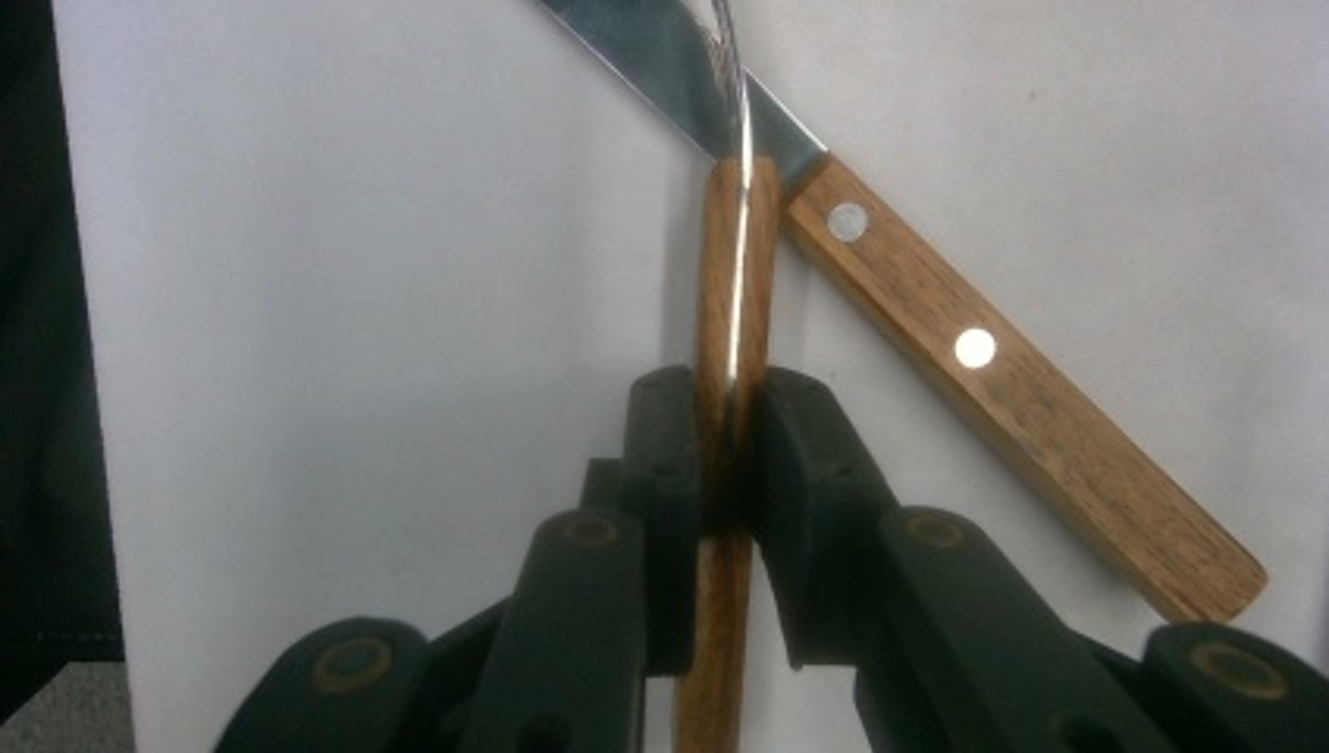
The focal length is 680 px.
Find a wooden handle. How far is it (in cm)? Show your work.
Location: (1114, 494)
Endpoints: (799, 192), (1237, 614)
Apparent size = √((1237 - 799)² + (614 - 192)²) = 608 px
True size ≈ 9.6 cm
Distance = focal length · true size / apparent size = 680 · 9.6 / 608 = 10.7 cm
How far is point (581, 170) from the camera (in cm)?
11.0
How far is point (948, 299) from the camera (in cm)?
10.4
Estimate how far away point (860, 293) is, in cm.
10.5
